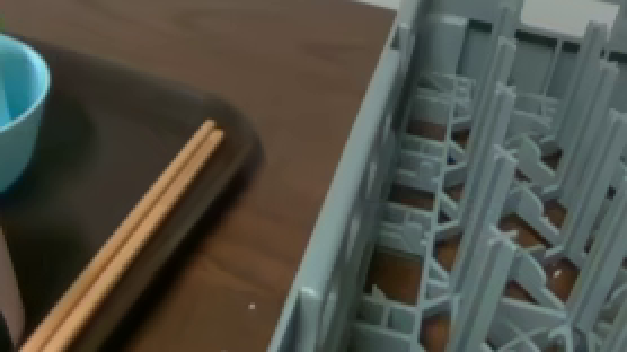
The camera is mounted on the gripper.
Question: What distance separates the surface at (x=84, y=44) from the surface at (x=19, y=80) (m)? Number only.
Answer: 0.130

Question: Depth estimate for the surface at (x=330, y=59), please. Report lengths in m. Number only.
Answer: 0.516

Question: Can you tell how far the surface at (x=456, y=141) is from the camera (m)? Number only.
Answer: 0.447

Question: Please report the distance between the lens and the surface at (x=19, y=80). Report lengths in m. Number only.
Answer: 0.367

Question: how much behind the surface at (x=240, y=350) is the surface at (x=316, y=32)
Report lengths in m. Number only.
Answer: 0.245

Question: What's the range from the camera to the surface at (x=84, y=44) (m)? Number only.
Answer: 0.491

